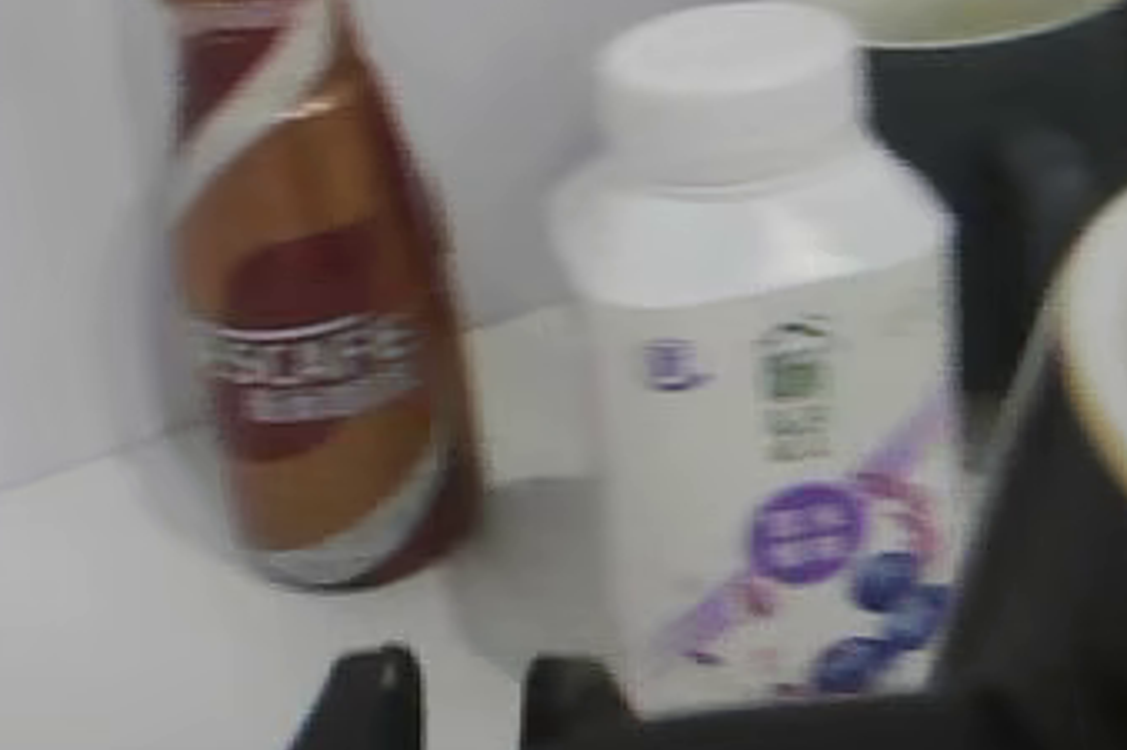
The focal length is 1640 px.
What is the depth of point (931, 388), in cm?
25.5
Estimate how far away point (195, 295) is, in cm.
32.3
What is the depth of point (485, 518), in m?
0.361
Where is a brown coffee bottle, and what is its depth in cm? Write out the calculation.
Position in the image: (308, 231)
Edges: (172, 212), (409, 156)
Span in the image = sqrt((409 - 172)^2 + (212 - 156)^2) = 244 px
Real span: about 4.7 cm
Depth = focal length * real span / span in the image = 1640 * 4.7 / 244 = 31.6 cm
